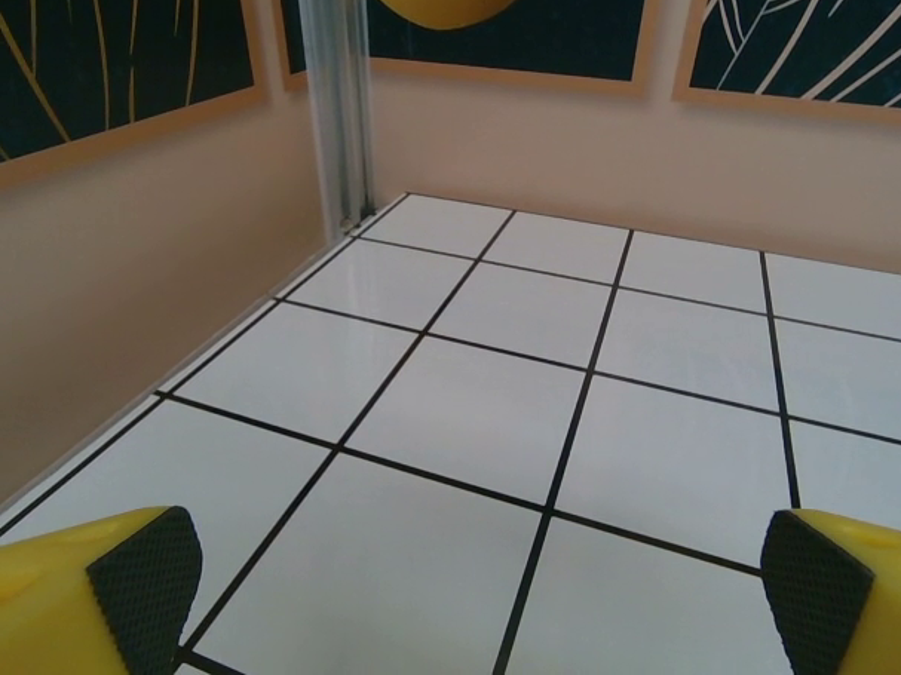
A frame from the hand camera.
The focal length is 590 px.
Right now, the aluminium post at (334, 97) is 45 cm from the gripper tips.
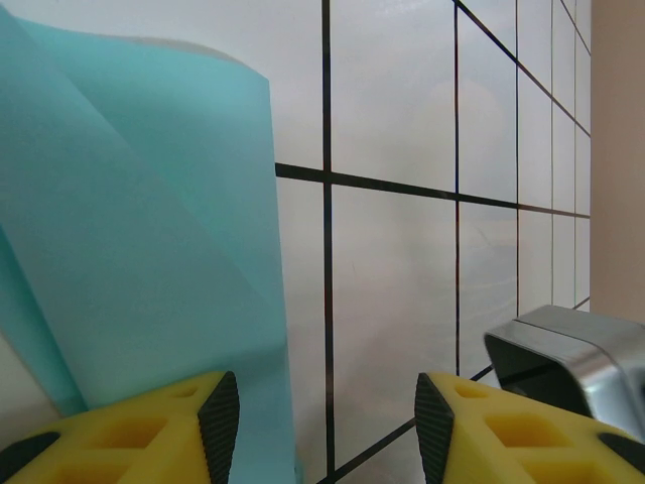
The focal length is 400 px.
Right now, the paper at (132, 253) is 5 cm from the gripper tips.
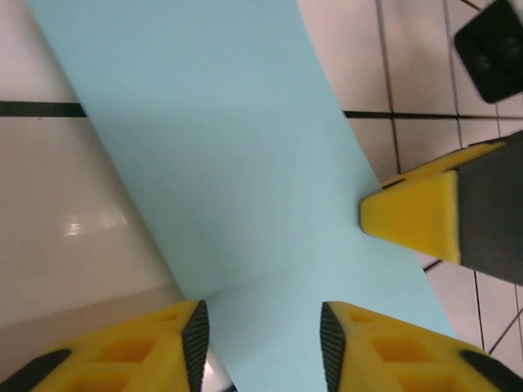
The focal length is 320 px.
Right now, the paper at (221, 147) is 6 cm from the gripper tips.
